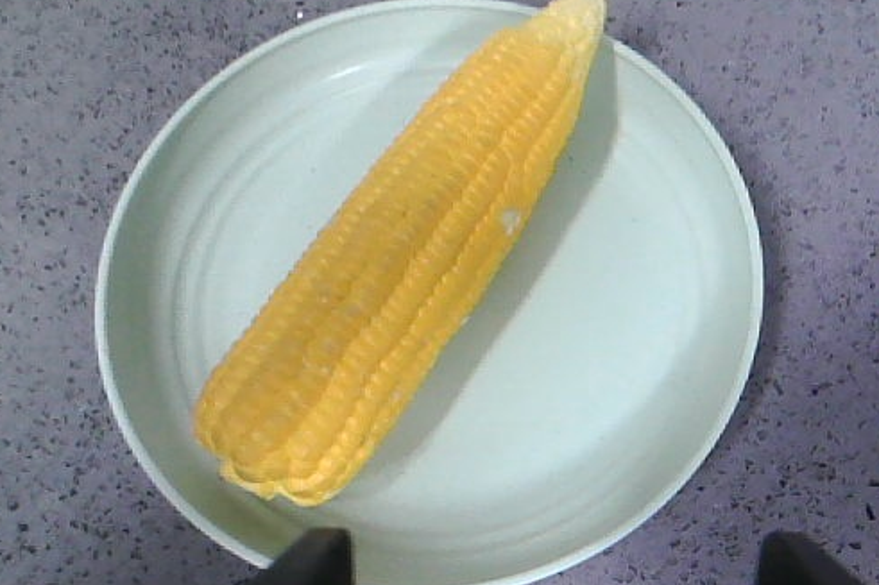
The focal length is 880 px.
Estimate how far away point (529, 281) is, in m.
0.285
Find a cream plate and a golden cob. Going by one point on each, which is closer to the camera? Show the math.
Cream plate: pixel (586, 389), depth ≈ 27.3 cm
Golden cob: pixel (332, 362), depth ≈ 22.9 cm
Compare the depths: 22.9 < 27.3
Answer: golden cob
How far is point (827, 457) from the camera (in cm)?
27.1
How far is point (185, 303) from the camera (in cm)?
27.6
